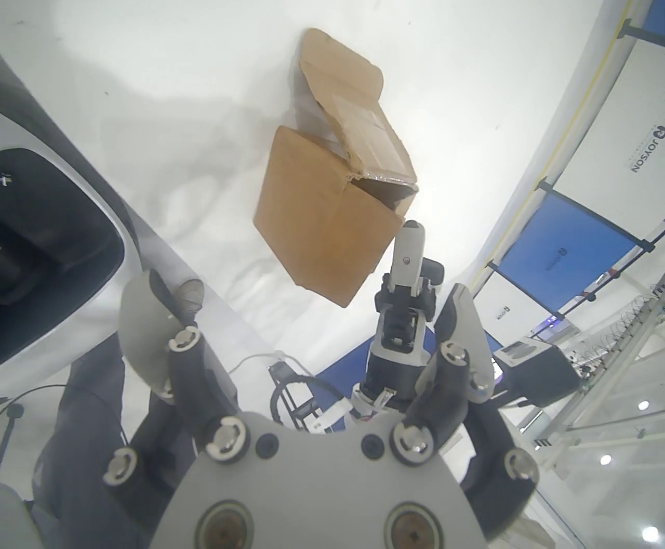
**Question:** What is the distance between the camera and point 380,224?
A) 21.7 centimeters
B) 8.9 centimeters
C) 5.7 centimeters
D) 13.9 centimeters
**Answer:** D

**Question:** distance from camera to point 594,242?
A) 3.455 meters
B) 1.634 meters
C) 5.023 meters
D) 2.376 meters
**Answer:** D

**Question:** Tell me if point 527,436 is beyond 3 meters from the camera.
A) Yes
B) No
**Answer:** A

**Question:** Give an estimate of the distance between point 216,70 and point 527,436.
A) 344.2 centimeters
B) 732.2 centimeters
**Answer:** B

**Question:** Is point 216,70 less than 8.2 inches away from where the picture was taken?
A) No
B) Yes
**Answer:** B

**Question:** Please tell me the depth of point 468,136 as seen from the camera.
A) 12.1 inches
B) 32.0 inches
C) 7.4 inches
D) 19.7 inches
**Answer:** A

